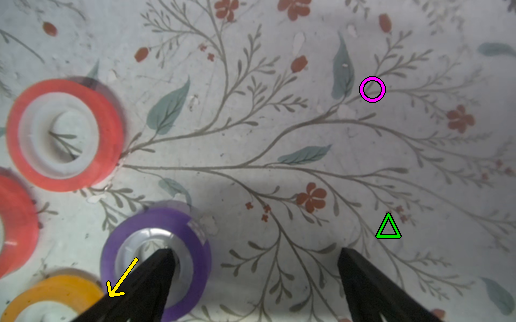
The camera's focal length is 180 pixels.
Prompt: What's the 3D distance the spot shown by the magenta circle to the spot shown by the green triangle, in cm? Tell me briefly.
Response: approx 7 centimeters

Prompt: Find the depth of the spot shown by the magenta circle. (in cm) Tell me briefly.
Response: Its depth is about 10 centimeters.

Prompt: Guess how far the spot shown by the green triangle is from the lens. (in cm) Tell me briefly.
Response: 10 centimeters.

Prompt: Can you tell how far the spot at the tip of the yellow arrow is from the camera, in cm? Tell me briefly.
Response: That's 6 centimeters.

